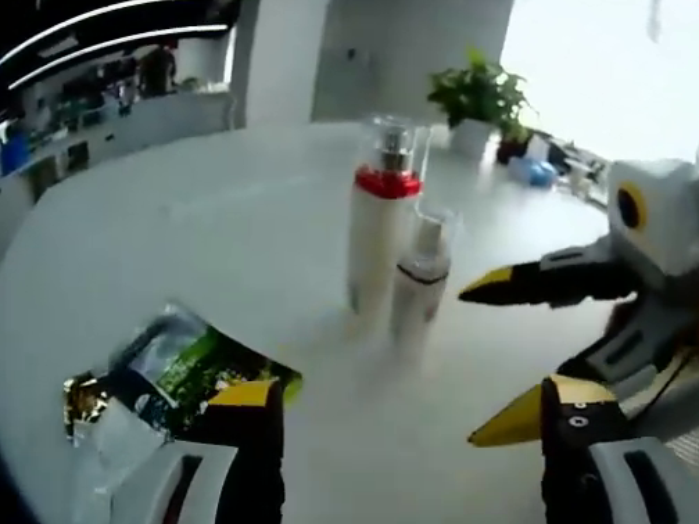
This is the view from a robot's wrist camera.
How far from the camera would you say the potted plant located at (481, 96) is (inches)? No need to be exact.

Around 29 in.

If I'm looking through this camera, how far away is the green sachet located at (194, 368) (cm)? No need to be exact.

Around 19 cm.

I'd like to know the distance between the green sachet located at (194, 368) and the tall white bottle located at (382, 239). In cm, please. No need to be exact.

Around 17 cm.

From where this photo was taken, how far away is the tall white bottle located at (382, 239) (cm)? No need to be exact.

Around 19 cm.

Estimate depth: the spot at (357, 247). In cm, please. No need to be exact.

Around 21 cm.

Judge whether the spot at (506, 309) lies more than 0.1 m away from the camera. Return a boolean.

True

